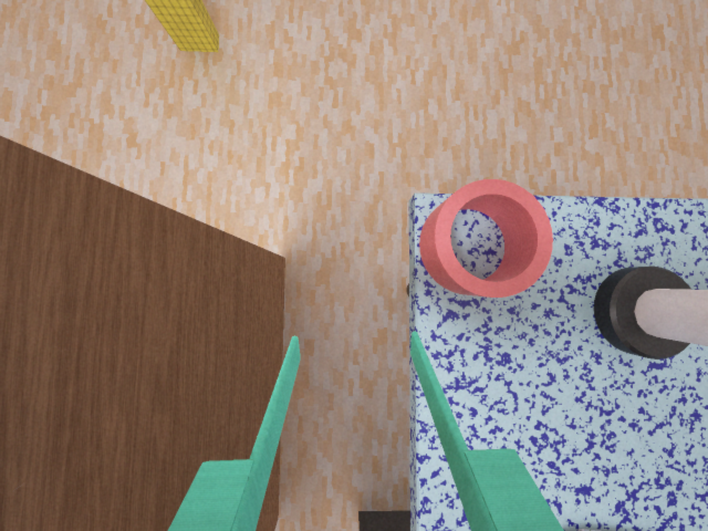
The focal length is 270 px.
Can you see whether the point at (73, 378) or the point at (172, 357) is farther from the camera? Use a full sentence.
Comparing the point at (73, 378) with the point at (172, 357), the object at greater depth is the point at (172, 357).
In this picture, how far from the camera is the point at (427, 100) in centimetres? Use a full sentence.
Along the camera's viewing axis, the point at (427, 100) is 118.4 cm out.
Work out which of the point at (485, 314) and the point at (426, 107) is closer to the camera. Use a full sentence.
The nearer to the camera, of the point at (485, 314) and the point at (426, 107), is the point at (485, 314).
Work out how far the point at (363, 386) is from the camera's viewpoint. Report lengths in centimetres. Use a full sentence.
The point at (363, 386) sits 109.2 cm from the camera.
Let me know the depth of the point at (622, 330). Report lengths in centimetres. Use a full sentence.
The point at (622, 330) has a depth from the camera of 25.5 cm.
